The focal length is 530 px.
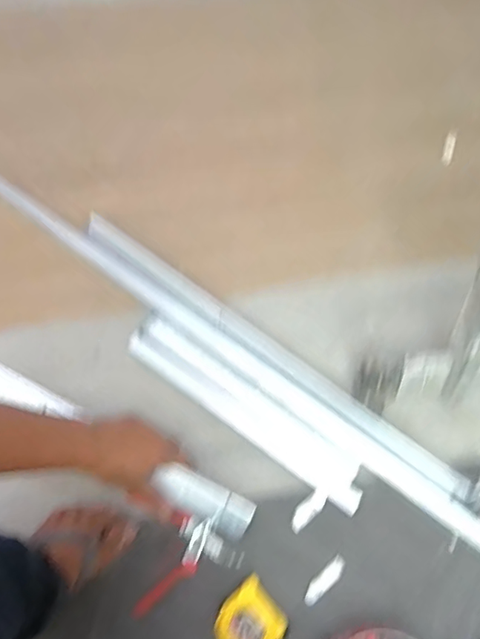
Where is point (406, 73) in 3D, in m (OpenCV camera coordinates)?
(0.281, -0.398, 0.929)

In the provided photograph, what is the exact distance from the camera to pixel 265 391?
2.408ft

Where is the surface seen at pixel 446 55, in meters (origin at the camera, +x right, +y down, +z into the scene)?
(0.341, -0.420, 0.910)

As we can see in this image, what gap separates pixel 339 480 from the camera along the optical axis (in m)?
0.69

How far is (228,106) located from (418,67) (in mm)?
321

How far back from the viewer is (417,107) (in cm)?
93.1

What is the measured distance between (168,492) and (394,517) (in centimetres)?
30.5

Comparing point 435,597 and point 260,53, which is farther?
point 260,53

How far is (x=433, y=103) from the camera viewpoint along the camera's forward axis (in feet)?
3.03

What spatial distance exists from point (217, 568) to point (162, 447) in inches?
7.54

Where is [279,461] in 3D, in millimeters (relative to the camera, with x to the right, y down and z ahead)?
(56, 201, 717)

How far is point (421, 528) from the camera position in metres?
0.67

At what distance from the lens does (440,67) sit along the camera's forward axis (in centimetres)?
91.6

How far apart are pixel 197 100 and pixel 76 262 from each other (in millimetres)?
333

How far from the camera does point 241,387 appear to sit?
29.26 inches

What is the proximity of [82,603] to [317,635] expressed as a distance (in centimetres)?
30.7

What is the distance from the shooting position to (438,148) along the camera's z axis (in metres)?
0.92

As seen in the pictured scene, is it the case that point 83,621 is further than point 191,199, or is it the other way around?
point 191,199

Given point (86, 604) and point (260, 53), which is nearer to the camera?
point (86, 604)

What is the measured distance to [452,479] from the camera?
2.203 ft

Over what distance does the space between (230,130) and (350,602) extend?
75.6 centimetres
